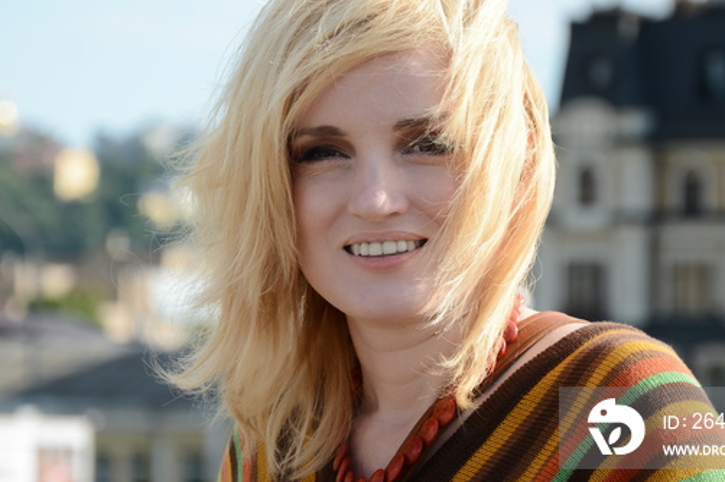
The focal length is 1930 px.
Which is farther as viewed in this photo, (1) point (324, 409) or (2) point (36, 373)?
(2) point (36, 373)

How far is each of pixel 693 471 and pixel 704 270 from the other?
7038cm

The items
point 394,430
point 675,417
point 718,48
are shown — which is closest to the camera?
point 675,417

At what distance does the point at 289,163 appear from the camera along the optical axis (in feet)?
10.0

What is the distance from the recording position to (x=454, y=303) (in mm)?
2951

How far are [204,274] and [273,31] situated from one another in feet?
1.72

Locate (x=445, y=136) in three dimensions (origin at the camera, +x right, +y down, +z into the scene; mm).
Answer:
(124, -156, 2874)

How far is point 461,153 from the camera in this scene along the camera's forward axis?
2.90 metres

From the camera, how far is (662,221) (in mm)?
70812

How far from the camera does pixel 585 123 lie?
2710 inches

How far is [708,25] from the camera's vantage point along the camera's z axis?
68.4 metres

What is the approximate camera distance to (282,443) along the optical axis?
11.2ft

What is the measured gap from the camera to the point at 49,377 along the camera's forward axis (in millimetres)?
68394

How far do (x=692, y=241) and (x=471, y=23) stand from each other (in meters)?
69.3

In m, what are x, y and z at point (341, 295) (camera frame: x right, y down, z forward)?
(-0.03, 0.09, 3.06)

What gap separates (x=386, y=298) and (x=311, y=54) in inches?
15.6

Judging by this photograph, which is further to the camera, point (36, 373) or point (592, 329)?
point (36, 373)

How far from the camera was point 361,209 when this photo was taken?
2955 millimetres

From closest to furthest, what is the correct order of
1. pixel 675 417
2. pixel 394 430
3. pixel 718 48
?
pixel 675 417, pixel 394 430, pixel 718 48

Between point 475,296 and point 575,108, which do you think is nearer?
point 475,296

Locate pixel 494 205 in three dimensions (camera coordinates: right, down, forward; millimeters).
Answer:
(199, -53, 2902)

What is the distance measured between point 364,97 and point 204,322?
764 millimetres

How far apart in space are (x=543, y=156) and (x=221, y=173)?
1.77ft
